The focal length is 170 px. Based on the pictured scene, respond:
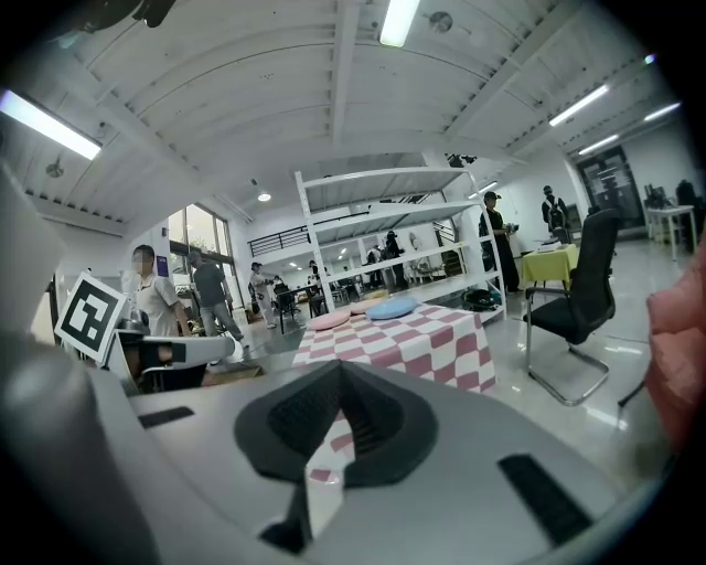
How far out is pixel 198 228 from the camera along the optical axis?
402.0 centimetres

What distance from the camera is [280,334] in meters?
2.864

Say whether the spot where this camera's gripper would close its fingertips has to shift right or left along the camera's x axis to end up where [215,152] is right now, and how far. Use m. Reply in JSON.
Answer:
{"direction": "left", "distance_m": 1.548}

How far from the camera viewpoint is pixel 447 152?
2105 mm

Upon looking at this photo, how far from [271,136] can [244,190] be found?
4242 mm

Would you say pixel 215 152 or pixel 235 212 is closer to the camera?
pixel 215 152

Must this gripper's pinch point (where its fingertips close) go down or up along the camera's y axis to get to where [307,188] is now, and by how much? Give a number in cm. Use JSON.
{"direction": "up", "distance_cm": 85.8}

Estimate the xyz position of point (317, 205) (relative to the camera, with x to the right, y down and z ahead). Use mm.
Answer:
(-298, -859, 1786)

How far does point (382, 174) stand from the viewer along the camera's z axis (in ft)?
4.590

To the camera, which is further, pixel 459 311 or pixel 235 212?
pixel 235 212

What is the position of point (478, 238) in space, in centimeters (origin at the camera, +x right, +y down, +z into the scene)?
(147.0, -46.4, 150.0)

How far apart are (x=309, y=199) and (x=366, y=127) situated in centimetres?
141.4

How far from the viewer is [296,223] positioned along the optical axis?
6.764m

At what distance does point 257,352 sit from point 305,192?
219.4cm

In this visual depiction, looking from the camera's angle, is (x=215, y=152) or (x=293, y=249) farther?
(x=293, y=249)

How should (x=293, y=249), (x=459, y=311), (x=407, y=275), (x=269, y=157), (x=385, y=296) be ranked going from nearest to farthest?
(x=459, y=311)
(x=385, y=296)
(x=269, y=157)
(x=407, y=275)
(x=293, y=249)

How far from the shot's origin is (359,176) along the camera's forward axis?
1.351m

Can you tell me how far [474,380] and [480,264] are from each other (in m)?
2.232

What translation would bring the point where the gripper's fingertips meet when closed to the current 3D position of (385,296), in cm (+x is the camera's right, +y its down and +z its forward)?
(29.9, 5.1, 102.7)

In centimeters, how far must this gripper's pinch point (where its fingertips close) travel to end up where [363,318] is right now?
73.7

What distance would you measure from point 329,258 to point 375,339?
651.3 centimetres

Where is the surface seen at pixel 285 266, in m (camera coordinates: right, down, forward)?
(-2.486, -0.636, 6.886)

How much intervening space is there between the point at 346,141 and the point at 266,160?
1103 mm

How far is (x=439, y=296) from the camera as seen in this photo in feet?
4.519

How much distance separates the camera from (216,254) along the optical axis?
478.5 centimetres

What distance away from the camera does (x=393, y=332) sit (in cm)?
52.7

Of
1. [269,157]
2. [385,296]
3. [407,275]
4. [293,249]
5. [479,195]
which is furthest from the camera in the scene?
[293,249]
